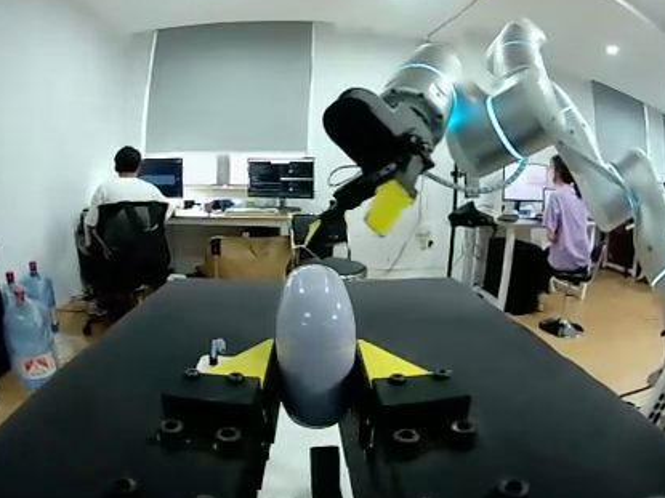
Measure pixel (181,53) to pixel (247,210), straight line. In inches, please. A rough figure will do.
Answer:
Going straight from pixel (181,53) to pixel (247,210) covers 68 in.
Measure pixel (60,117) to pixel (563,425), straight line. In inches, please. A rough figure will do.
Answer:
Going straight from pixel (60,117) to pixel (563,425) covers 115 in.
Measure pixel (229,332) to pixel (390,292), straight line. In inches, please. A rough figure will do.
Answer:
Going straight from pixel (229,332) to pixel (390,292) covers 14 in.
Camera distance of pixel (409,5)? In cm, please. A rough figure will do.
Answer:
The camera sees pixel (409,5) at a depth of 222 cm.
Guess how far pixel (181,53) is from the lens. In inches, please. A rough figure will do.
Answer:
Seen from the camera, pixel (181,53) lies at a depth of 101 in.
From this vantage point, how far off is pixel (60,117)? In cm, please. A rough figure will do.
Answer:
From where the picture was taken, pixel (60,117) is about 174 cm away.
